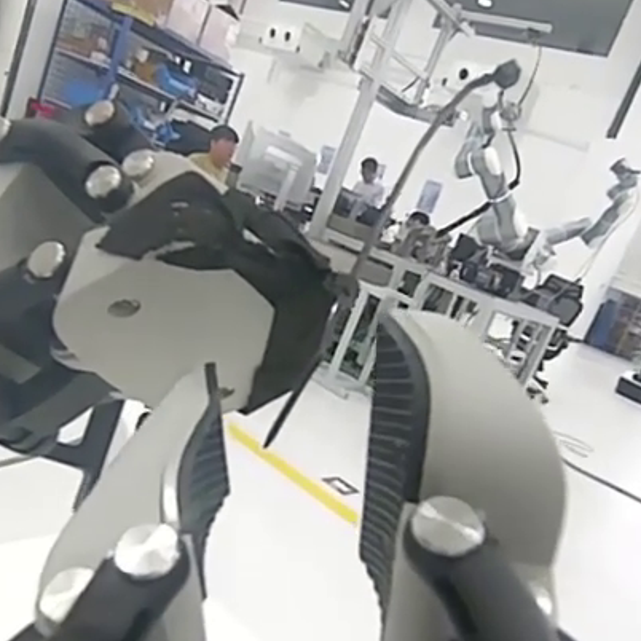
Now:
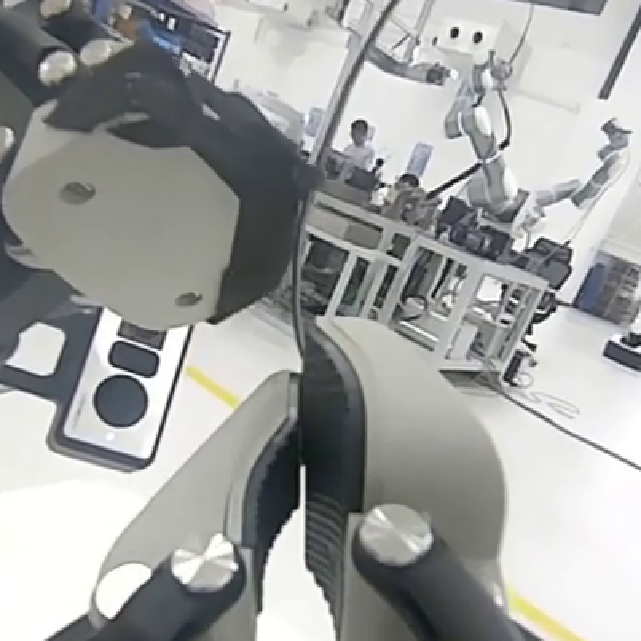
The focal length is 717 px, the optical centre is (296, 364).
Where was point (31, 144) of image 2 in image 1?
[83, 265]
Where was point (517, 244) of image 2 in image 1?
[527, 282]
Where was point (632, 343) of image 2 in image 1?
out of view
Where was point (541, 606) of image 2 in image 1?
out of view
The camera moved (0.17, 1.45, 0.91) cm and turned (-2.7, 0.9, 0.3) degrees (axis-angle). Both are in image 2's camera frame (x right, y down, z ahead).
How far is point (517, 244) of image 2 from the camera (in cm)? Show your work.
In image 1: (527, 282)
Lens distortion: small
Corrected for the turn = (527, 282) rotated by (2.7, -0.9, -0.3) degrees = (516, 247)
Shift in y = 247 - 244 = 3 px, too small to triangulate
Depth by eye ≈ 424.4 cm
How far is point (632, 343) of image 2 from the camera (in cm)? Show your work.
In image 1: out of view, so can't triangulate
Depth by eye ≈ 649.2 cm
